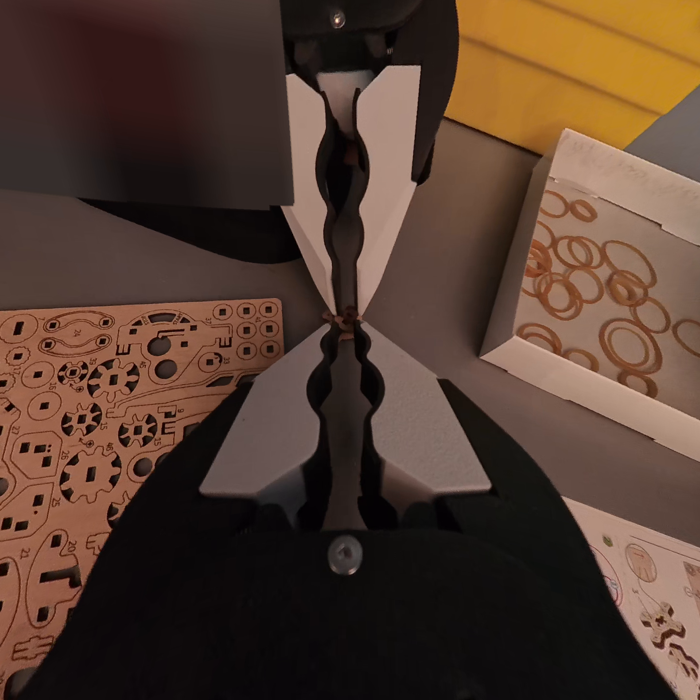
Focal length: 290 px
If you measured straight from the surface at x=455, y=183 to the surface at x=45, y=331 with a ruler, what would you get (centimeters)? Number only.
27.5

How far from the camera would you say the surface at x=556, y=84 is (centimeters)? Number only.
20.6

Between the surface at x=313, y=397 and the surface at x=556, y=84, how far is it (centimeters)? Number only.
27.8

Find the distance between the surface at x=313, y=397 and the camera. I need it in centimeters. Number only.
9.7

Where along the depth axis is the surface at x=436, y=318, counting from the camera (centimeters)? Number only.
18.3

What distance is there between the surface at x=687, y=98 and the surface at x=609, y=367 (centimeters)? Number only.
37.3

